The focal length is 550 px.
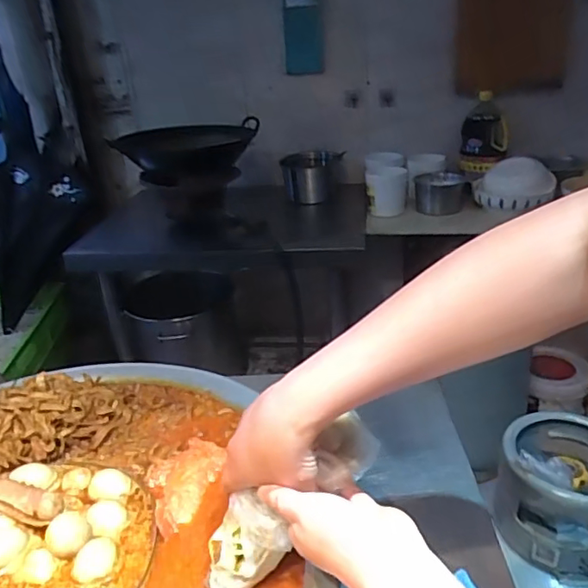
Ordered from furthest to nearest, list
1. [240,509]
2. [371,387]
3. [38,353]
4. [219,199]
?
[38,353] > [219,199] > [240,509] > [371,387]

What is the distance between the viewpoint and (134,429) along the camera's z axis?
2.194 feet

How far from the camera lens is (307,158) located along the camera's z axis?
1.828 meters

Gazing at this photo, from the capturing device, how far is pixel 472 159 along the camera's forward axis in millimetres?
1720

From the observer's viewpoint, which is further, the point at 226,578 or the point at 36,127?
the point at 36,127

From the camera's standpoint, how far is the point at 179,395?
726 mm

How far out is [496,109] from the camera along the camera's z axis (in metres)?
1.653

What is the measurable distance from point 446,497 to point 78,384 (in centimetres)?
47.2

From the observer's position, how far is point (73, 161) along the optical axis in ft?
6.617

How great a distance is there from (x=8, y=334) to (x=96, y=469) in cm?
161.8

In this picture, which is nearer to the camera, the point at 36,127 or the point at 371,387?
the point at 371,387

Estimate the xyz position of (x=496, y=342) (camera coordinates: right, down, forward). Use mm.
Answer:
(126, 30, 343)

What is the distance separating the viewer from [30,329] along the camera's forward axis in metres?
2.028

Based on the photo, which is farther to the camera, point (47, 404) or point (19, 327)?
point (19, 327)

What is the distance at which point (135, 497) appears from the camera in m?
0.569

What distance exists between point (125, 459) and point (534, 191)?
1.321 metres

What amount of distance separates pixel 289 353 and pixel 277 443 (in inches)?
70.06

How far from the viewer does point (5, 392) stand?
2.214ft

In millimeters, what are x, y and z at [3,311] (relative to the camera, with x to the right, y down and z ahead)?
(-1149, 70, 2171)

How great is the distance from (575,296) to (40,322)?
2.108 m

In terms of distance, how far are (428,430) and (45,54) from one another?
5.801 feet

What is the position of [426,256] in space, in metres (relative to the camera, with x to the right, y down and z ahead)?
(0.382, -0.108, 1.588)

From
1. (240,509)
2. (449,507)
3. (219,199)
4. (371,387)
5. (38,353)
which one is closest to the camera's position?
(371,387)
